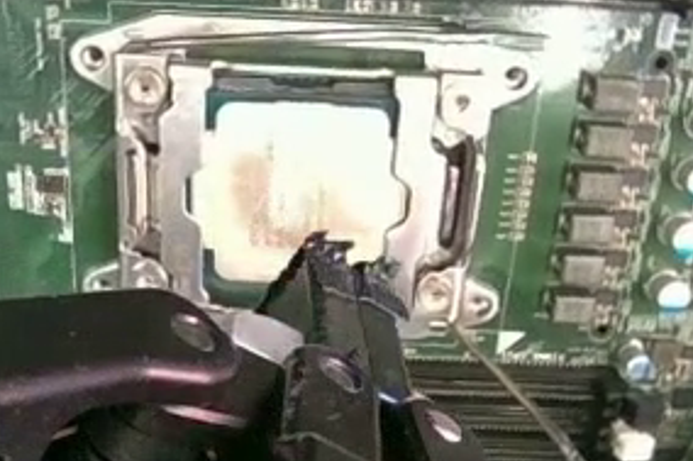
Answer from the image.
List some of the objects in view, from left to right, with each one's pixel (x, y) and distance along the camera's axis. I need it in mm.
1. metal CPU socket: [240, 140], 215 mm
2. silver capacitor: [635, 364], 240 mm
3. silver capacitor: [669, 291], 229 mm

